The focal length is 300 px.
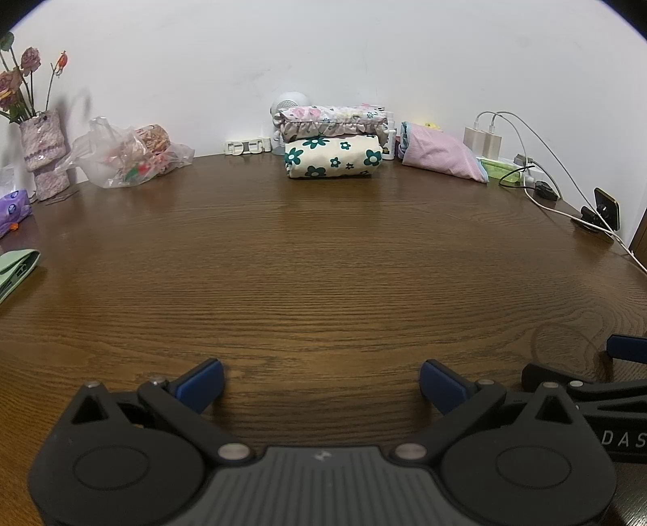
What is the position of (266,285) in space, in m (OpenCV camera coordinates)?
(-0.042, -0.003, 0.217)

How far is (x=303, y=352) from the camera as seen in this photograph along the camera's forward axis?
168mm

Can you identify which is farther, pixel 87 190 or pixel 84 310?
pixel 87 190

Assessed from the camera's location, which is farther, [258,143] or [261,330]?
[258,143]

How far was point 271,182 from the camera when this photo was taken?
410mm

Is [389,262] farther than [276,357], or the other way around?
[389,262]

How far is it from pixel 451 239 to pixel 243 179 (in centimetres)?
31.6

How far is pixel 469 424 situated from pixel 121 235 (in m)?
0.376

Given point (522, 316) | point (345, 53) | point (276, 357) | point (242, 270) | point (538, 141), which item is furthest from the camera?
point (538, 141)

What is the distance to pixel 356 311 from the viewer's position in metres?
0.195

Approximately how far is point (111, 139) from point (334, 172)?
43.8 centimetres

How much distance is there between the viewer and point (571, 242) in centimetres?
29.4

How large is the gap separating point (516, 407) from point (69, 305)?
1.031 ft

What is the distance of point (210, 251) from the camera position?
25.8 centimetres

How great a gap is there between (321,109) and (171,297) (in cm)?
31.7

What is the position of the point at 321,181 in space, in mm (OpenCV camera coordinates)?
(-3, -153, 405)

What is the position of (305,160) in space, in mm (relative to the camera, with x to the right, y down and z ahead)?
(-25, -178, 384)

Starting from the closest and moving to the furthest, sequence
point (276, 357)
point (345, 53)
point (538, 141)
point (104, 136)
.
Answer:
point (276, 357), point (104, 136), point (345, 53), point (538, 141)

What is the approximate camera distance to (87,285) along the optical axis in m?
0.219

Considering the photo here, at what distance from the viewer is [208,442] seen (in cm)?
6.1

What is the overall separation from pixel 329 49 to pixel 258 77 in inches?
6.37

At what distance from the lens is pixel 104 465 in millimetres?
44

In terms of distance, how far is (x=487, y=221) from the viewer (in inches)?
12.53
